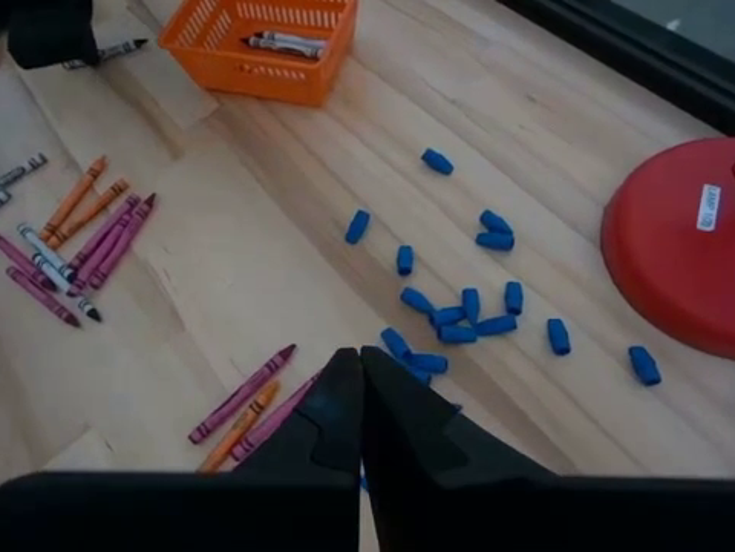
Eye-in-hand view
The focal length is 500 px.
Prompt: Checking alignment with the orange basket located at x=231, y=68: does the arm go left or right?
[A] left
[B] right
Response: [A]

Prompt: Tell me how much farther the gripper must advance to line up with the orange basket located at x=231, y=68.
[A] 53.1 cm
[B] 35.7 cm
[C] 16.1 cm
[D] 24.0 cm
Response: [B]

